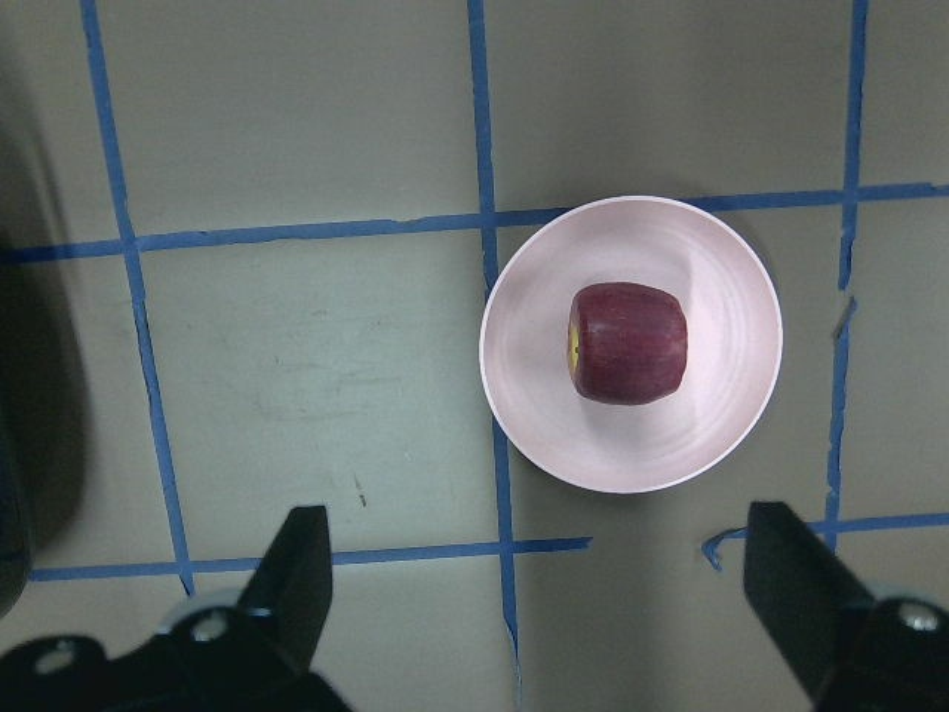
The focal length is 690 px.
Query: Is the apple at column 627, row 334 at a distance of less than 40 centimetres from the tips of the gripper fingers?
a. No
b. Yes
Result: b.
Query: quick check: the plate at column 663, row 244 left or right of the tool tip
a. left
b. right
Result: b.
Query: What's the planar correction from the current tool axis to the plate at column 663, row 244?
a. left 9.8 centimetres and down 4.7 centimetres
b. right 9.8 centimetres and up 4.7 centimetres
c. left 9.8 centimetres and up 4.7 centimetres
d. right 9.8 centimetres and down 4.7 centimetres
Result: b.
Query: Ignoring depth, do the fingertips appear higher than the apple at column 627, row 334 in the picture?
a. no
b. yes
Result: a.
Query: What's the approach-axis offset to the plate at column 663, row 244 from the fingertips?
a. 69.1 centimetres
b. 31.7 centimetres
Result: b.
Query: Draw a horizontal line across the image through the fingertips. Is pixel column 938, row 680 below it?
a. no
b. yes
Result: b.
